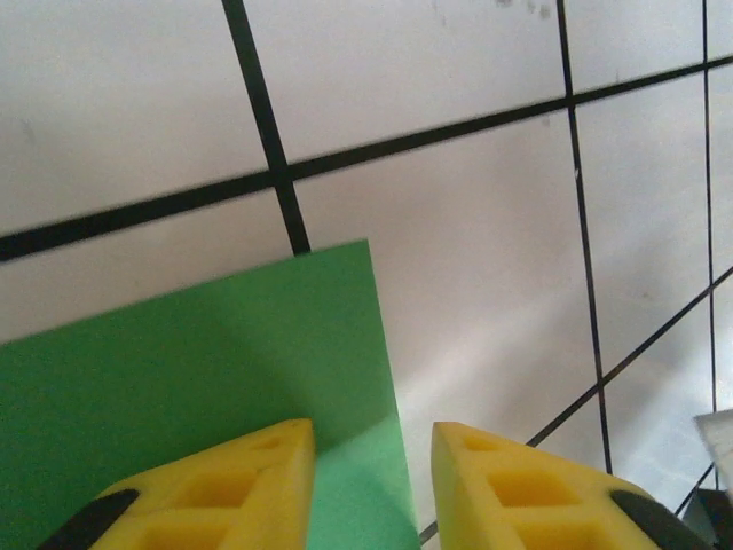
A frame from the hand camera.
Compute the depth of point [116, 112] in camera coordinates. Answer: Point [116, 112] has a depth from the camera of 72 mm.
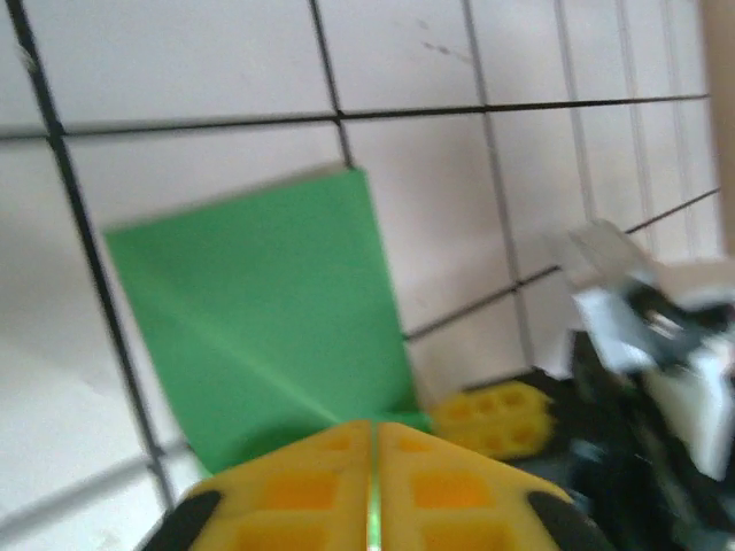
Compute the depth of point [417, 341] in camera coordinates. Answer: Point [417, 341] has a depth from the camera of 211 mm.
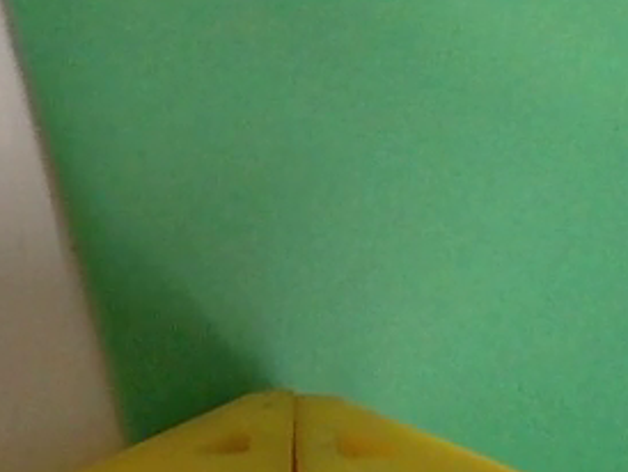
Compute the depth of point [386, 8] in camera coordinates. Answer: Point [386, 8] has a depth from the camera of 100 mm.
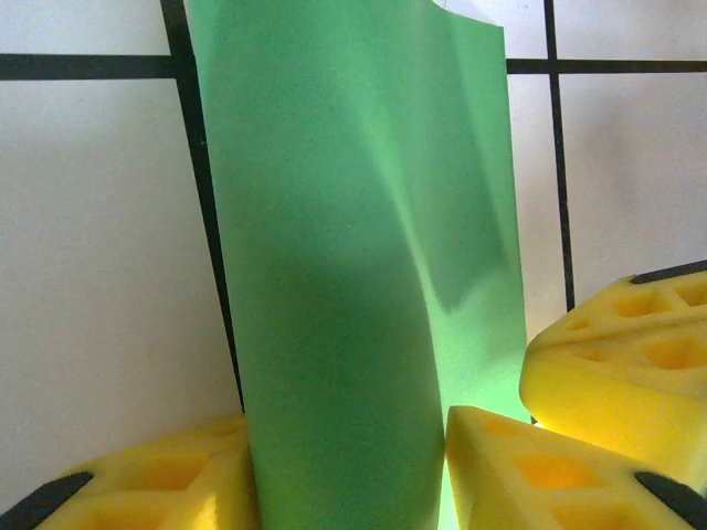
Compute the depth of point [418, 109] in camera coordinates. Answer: Point [418, 109] has a depth from the camera of 93 mm.
